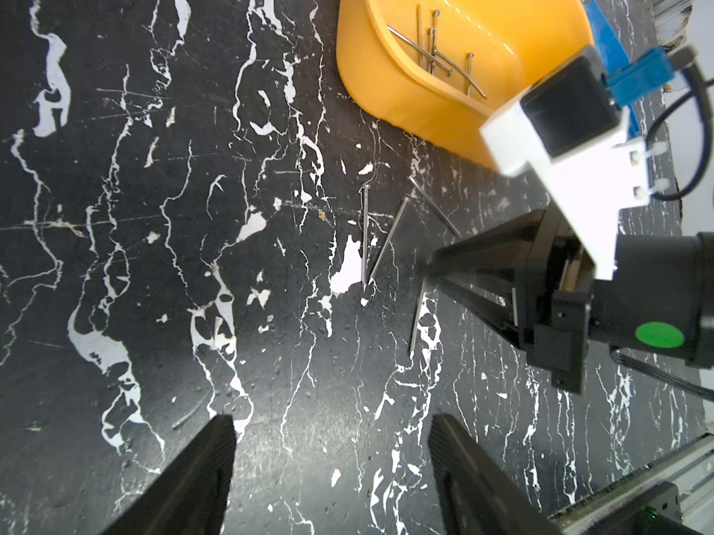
**Question:** Which one is farther, camera-wise: the surface at x=83, y=264 or the surface at x=468, y=505?
**Answer:** The surface at x=83, y=264

**Question:** I'm trying to tell which is farther from the camera, the surface at x=143, y=413 or the surface at x=209, y=477.
**Answer:** The surface at x=143, y=413

**Question:** i need the depth for the surface at x=433, y=259
(Unit: centimetres)
**Answer:** 26 cm

**Question:** Which of the surface at x=334, y=140 and the surface at x=157, y=129 is at the front, depth-wise?
**Answer:** The surface at x=157, y=129

